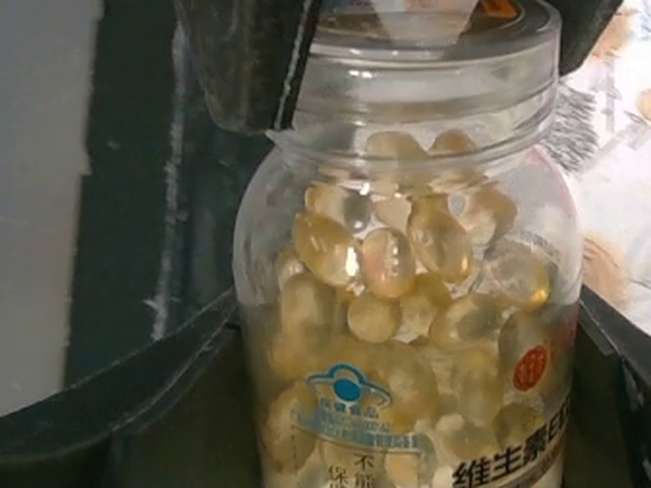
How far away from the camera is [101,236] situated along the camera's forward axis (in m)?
0.38

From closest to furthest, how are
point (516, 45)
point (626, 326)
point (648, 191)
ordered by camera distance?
point (516, 45) < point (626, 326) < point (648, 191)

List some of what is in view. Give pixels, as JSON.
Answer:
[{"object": "clear pill bottle", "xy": [422, 456]}]

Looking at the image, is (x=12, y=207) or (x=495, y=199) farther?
(x=12, y=207)

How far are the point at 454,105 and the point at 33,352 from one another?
1.169 ft

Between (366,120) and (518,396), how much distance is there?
43mm

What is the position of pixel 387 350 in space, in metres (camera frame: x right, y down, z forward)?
(0.008, 0.013, 0.097)

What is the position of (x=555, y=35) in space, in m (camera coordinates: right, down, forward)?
(0.028, -0.026, 0.090)

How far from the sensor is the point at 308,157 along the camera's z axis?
9.3cm

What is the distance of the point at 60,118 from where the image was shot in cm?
40.1

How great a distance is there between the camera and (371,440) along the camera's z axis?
102 millimetres

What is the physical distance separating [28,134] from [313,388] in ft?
1.15

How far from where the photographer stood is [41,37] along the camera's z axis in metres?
0.41

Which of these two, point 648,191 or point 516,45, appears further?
point 648,191

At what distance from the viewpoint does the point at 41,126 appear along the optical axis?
406 millimetres

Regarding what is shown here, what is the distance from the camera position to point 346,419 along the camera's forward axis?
4.01 inches

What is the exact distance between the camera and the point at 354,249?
9.4cm
